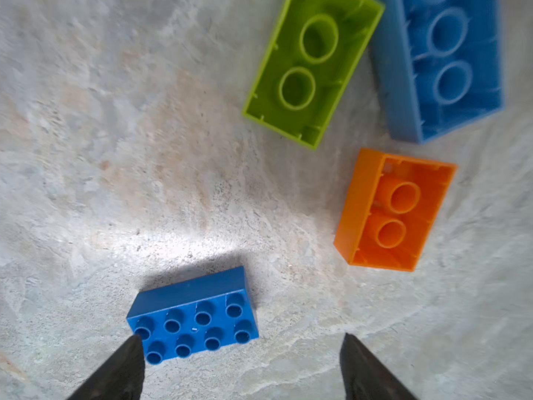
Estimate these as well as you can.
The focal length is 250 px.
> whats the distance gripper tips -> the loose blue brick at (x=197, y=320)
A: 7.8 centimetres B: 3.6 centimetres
B: 3.6 centimetres
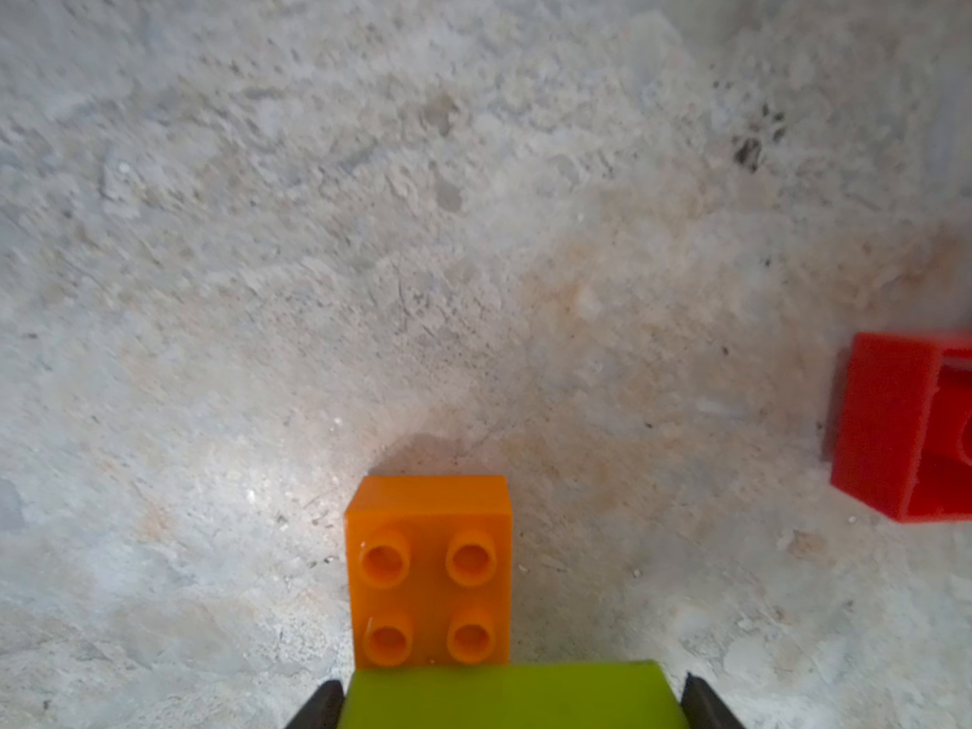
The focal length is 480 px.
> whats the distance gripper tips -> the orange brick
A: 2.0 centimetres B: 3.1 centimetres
B: 3.1 centimetres
